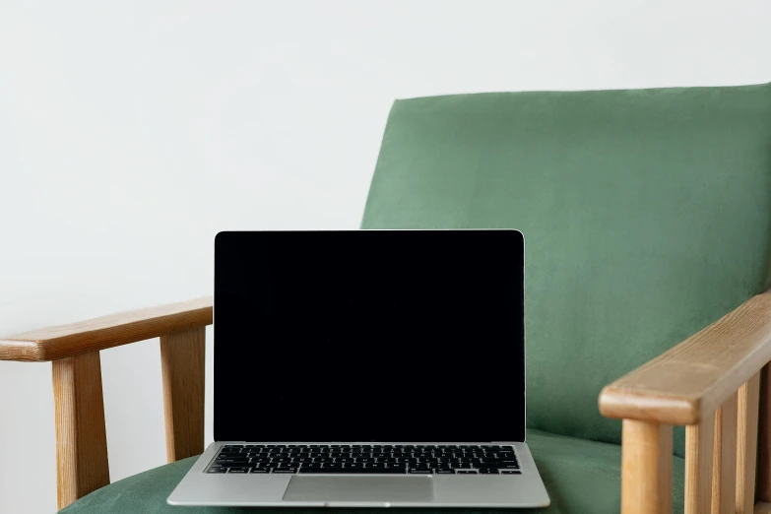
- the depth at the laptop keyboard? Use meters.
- about 1.22 m
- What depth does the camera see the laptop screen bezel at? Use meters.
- about 1.29 m
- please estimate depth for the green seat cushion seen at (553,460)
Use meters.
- about 1.27 m
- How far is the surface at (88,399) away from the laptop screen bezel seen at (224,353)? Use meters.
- about 0.14 m
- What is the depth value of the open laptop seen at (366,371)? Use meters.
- about 1.29 m
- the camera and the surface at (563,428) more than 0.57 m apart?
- yes
